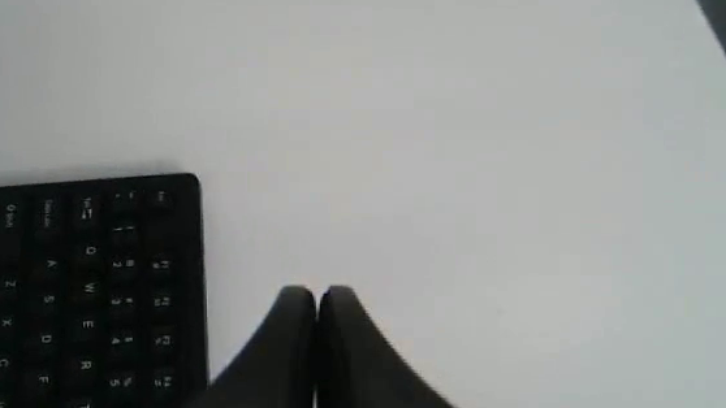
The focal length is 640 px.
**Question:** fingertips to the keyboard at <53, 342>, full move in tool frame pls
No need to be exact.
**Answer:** left: 12 cm, down: 10 cm, forward: 16 cm

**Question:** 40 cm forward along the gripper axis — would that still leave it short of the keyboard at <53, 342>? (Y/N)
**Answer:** N

